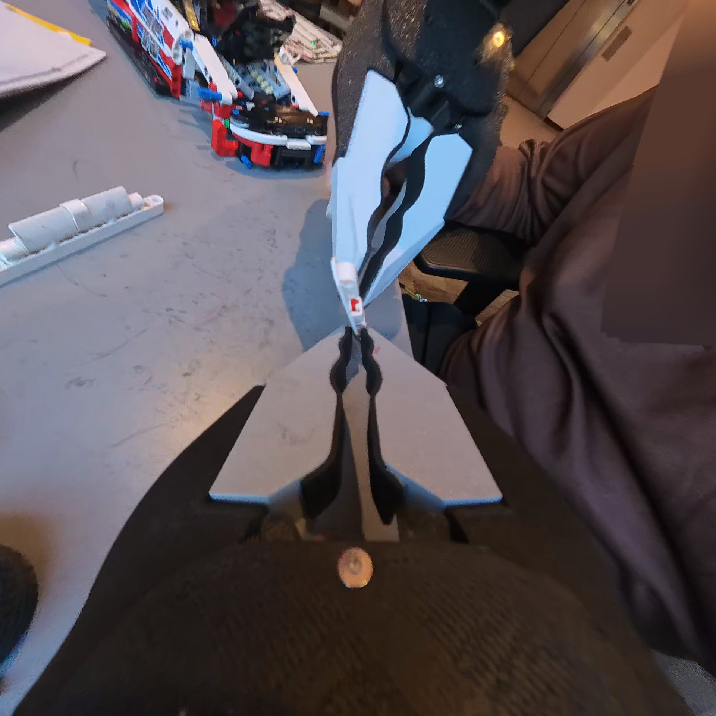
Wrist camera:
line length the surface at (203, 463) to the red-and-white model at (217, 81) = 29 cm
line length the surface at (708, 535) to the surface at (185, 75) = 49 cm
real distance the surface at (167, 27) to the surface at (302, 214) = 17 cm
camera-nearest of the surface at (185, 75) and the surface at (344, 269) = the surface at (344, 269)
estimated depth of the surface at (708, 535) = 18 cm
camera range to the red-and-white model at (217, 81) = 23 cm
